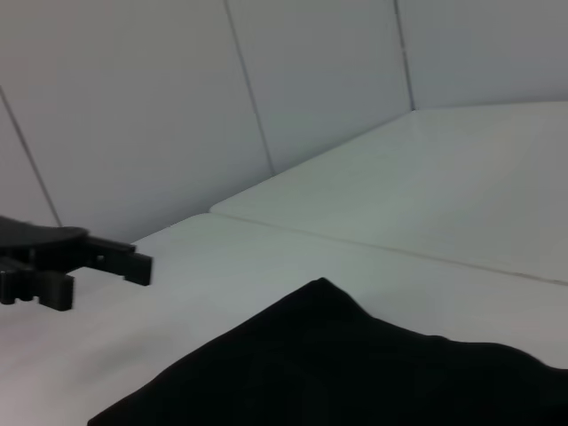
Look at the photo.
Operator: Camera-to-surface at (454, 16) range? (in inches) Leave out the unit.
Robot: 42.4
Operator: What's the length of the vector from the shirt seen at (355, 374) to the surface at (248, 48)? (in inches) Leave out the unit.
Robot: 28.7
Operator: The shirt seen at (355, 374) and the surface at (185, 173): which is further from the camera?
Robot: surface at (185, 173)
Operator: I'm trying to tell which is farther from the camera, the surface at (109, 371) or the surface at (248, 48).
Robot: surface at (248, 48)
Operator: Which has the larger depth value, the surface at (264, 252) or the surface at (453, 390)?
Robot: surface at (264, 252)
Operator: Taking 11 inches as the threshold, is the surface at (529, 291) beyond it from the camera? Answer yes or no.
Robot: yes
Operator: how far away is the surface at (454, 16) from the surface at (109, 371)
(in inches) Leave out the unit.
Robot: 36.7
